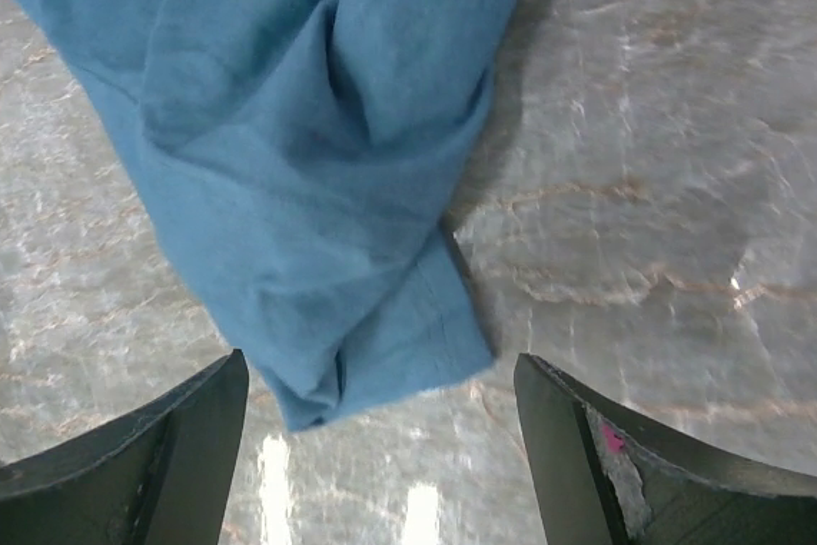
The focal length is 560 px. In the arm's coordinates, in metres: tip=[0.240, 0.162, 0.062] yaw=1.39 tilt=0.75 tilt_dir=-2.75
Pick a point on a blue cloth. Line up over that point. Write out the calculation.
Blue cloth: pixel (291, 95)
Going straight down, the gripper lands at: (445, 319)
Offset right in the picture ≈ -0.032 m
Offset up in the picture ≈ 0.071 m
Picture right, in the arm's axes = (cos(yaw), sin(yaw)) = (cos(1.39), sin(1.39)) = (0.180, 0.984)
Picture up, in the arm's axes = (-sin(yaw), cos(yaw)) = (-0.984, 0.180)
Move = offset right × picture right + offset up × picture up = -0.032 × (0.180, 0.984) + 0.071 × (-0.984, 0.180) = (-0.076, -0.019) m
Goal = tip + move = (0.240, 0.162) + (-0.076, -0.019) = (0.164, 0.143) m
Length of the move = √((-0.076)² + (-0.019)²) = 0.078 m
Lined up to begin with (within 0.02 m)? 0.078 ≥ 0.02, so no
